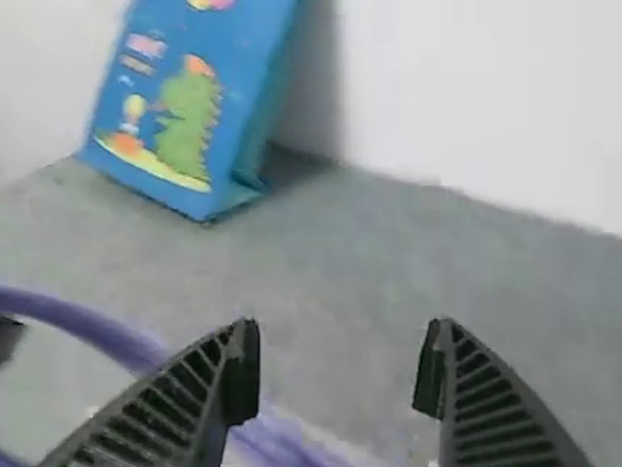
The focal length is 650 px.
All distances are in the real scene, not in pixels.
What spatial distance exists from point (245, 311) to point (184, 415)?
13.17 inches

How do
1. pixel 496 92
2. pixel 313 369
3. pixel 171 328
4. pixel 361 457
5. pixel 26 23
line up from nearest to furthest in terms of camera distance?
pixel 361 457
pixel 313 369
pixel 171 328
pixel 496 92
pixel 26 23

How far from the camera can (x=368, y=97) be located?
0.568 metres

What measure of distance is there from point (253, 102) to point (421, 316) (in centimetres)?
22.4

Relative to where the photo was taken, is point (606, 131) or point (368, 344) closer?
point (368, 344)

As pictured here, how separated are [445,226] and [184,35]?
280mm

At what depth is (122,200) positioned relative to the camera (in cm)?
57.5

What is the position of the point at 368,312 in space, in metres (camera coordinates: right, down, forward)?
(0.037, 0.050, 0.419)

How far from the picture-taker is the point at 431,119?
1.762ft

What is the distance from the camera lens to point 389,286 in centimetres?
43.9

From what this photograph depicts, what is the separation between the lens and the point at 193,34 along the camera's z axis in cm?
56.0

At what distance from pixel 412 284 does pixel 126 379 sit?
19.0 centimetres

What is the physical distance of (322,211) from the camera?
52.7cm

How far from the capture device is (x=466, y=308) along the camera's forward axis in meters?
0.414

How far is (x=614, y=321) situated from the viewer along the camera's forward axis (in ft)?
1.287

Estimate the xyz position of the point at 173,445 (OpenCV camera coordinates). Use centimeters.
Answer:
(-1.9, 3.0, 9.3)

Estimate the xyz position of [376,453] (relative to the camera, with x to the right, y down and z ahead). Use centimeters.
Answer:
(3.3, 11.0, 33.3)

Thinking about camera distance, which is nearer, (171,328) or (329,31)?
(171,328)

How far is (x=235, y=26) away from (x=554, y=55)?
25.1 centimetres

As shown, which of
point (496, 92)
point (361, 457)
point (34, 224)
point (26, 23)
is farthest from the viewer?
point (26, 23)

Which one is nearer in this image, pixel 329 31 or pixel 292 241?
pixel 292 241

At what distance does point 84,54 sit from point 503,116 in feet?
1.884

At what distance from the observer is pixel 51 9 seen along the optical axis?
2.768ft
